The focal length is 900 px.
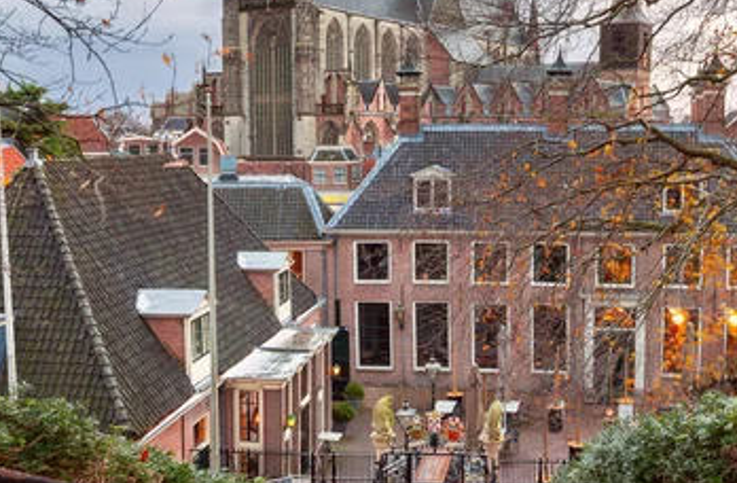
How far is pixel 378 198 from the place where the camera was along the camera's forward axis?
32.4 meters

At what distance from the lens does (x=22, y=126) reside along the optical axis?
5353 mm

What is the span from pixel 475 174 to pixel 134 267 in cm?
1167

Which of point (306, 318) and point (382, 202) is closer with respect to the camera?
point (306, 318)

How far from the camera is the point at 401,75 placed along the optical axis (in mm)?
31062

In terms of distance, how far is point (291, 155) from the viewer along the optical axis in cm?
7816

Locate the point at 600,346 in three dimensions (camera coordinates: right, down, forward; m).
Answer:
(2.04, 0.92, 7.83)

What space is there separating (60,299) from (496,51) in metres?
11.6

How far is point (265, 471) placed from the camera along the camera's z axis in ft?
69.6

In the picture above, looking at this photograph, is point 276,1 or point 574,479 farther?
point 276,1

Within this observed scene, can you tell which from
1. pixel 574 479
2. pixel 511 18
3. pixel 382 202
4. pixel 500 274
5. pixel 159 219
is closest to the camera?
pixel 511 18

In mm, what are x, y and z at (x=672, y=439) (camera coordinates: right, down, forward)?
(1913, 1247, 5557)

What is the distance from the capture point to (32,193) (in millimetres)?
17196

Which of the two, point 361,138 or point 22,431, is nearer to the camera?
point 22,431

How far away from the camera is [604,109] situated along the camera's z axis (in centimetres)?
802

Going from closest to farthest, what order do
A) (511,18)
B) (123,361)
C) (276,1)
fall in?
1. (511,18)
2. (123,361)
3. (276,1)

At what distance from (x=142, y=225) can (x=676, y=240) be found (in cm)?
1449

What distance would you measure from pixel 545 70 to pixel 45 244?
1160 cm

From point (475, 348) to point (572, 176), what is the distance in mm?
23403

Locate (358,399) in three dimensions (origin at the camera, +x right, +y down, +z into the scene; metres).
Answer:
(-0.31, 5.45, 31.34)

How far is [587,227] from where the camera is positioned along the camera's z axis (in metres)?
7.93

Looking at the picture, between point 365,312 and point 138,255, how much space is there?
46.4 ft

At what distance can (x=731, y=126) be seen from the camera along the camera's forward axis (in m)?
9.50
